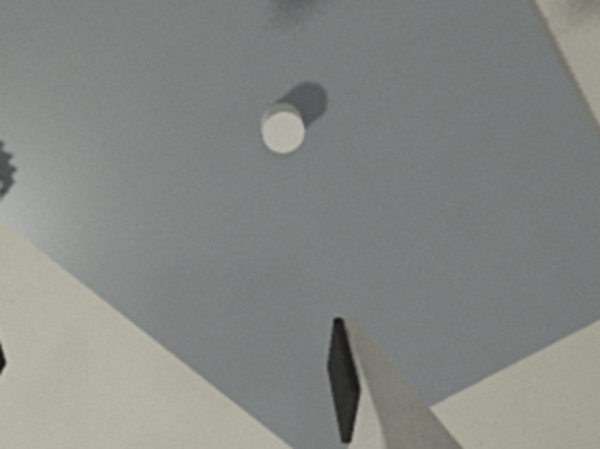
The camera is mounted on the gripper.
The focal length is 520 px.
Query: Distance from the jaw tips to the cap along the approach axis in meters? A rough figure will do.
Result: Approx. 0.09 m.
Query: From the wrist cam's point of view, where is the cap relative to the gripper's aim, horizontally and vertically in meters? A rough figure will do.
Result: Right: 0.03 m / up: 0.03 m.
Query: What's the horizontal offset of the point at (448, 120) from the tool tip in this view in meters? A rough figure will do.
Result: Right: 0.10 m.
